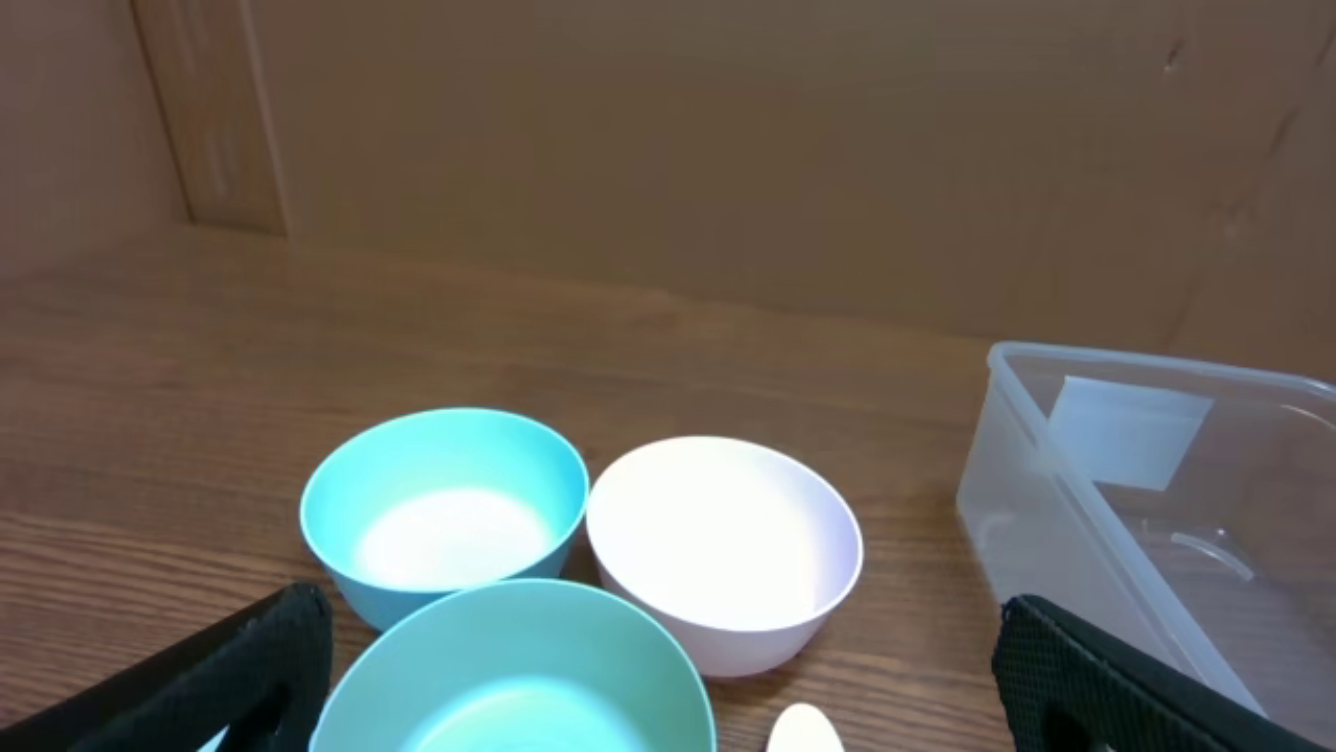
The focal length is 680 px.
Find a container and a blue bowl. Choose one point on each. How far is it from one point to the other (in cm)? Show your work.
Container: pixel (1149, 494), depth ≈ 38.5 cm
Blue bowl: pixel (531, 665), depth ≈ 25.7 cm
Gap across the image ≈ 33.0 cm
Depth gap = 38.5 - 25.7 = 12.8 cm
Total distance = √(gap across the image² + depth gap²) = √(33.0² + 12.8²) = 35.4 cm
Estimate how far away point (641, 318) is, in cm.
56.5
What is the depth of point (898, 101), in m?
0.519
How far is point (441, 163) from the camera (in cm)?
58.7
